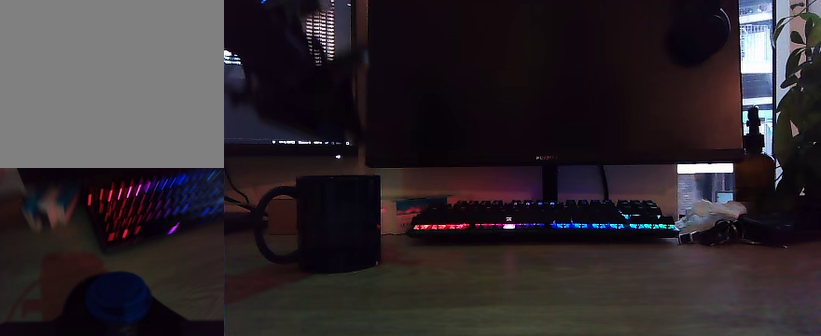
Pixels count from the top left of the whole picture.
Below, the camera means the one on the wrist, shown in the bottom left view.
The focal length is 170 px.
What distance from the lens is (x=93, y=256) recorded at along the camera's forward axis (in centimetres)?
28.2

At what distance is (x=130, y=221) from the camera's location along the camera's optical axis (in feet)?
0.916

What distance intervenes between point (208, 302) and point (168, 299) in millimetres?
67

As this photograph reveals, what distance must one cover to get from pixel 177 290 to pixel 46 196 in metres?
0.261

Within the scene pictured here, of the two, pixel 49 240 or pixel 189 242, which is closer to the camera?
pixel 49 240

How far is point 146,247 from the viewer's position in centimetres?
30.5

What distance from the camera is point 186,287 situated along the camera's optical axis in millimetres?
280

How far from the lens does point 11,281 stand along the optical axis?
0.812ft

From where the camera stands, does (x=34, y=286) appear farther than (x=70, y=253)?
No

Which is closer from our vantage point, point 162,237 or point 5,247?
point 5,247

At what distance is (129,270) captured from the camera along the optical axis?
28.0 centimetres

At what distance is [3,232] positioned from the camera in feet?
0.921

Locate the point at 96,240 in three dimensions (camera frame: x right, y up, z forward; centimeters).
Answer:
(-2.8, 2.1, 29.7)

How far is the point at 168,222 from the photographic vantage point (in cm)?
29.0

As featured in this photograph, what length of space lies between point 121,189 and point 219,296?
25.1cm

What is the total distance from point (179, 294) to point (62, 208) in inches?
9.29

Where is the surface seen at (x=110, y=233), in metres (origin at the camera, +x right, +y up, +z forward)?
(-0.003, 0.030, 0.266)
